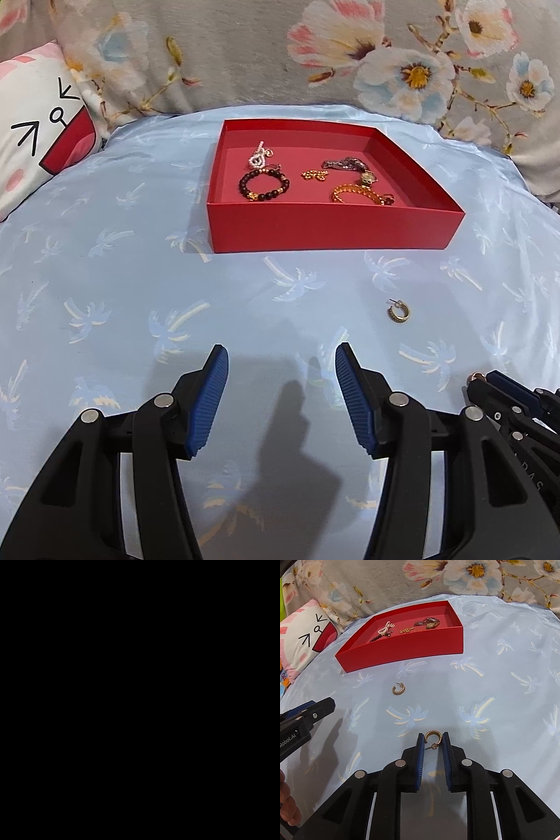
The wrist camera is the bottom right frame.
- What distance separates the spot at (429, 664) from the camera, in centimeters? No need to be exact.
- 20 cm
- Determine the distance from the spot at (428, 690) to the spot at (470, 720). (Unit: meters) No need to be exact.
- 0.07 m
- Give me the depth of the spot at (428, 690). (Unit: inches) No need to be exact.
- 7 in
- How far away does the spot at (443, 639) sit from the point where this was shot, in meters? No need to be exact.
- 0.19 m
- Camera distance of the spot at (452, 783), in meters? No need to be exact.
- 0.06 m
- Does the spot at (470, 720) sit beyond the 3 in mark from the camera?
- Yes
